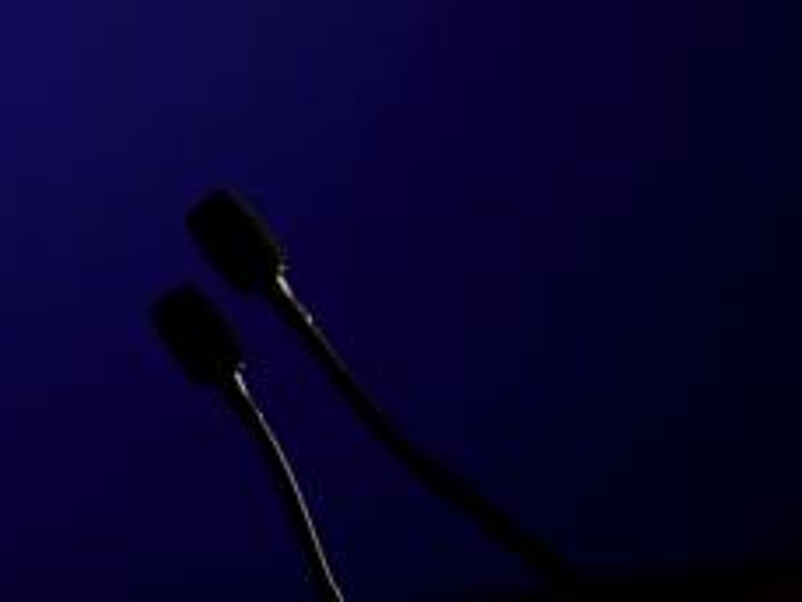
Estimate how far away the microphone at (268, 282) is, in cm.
353.1
